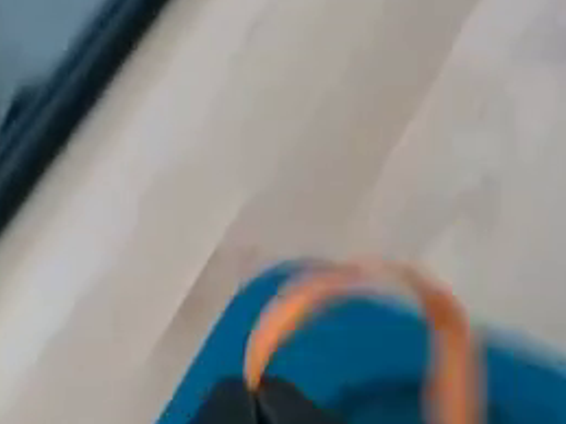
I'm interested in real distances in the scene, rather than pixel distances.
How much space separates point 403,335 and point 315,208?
105 mm

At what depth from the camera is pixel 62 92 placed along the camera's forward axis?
34.9 centimetres

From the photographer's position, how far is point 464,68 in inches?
11.92

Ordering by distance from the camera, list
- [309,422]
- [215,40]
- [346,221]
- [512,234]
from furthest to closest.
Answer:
[215,40] → [346,221] → [512,234] → [309,422]

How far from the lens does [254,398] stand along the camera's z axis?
96mm

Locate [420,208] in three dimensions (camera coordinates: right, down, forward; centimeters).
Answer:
(4.9, 0.0, 27.3)

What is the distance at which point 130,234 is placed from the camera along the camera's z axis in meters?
0.307

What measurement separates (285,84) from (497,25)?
0.089 metres

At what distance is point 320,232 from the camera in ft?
0.917

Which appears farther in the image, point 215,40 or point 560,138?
point 215,40

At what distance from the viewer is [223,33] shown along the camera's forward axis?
35.9 cm

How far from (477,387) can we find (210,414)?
0.350 ft

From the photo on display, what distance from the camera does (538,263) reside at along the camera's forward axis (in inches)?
9.78

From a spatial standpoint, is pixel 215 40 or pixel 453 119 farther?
pixel 215 40

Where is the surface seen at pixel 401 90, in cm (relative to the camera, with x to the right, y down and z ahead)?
(4.7, -4.9, 30.6)

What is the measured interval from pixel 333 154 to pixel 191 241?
2.69 inches

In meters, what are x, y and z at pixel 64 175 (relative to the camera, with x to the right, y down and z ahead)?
(-0.107, -0.018, 0.339)

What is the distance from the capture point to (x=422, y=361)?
0.187 metres

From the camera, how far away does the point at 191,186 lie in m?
0.312

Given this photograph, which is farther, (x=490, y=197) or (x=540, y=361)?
(x=490, y=197)

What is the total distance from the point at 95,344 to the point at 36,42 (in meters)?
1.806

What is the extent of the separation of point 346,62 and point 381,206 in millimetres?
78

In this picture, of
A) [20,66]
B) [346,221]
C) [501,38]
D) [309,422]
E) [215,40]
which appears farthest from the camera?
[20,66]
